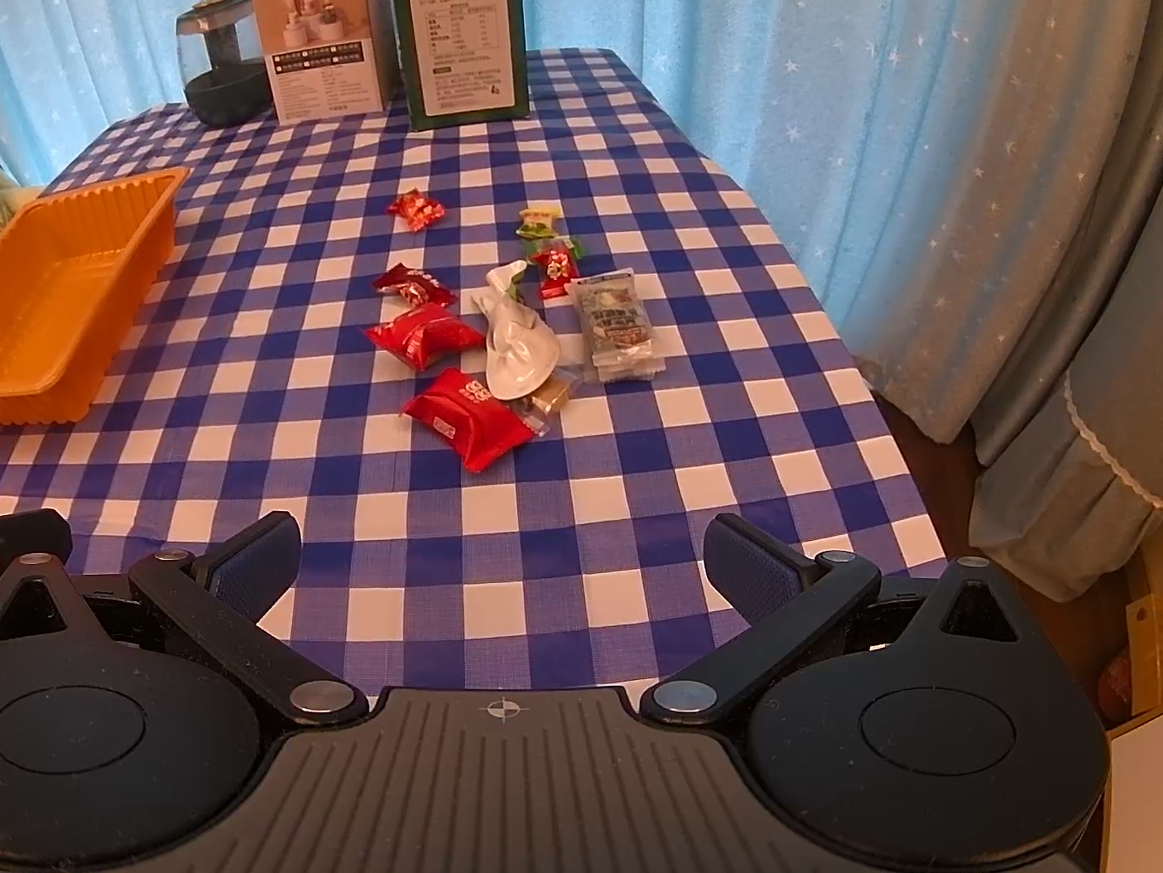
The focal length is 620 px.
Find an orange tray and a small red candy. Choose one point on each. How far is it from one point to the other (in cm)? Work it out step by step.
Orange tray: pixel (23, 344), depth ≈ 43.3 cm
Small red candy: pixel (405, 280), depth ≈ 42.5 cm
Difference in the image plane ≈ 36.3 cm
Depth difference = 43.3 − 42.5 = 0.8 cm
Straight-line distance = √(difference in the image plane² + depth difference²) = √(36.3² + 0.8²) = 36.3 cm
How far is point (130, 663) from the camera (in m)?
0.06
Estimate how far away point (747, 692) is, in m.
0.06
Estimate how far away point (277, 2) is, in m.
0.57
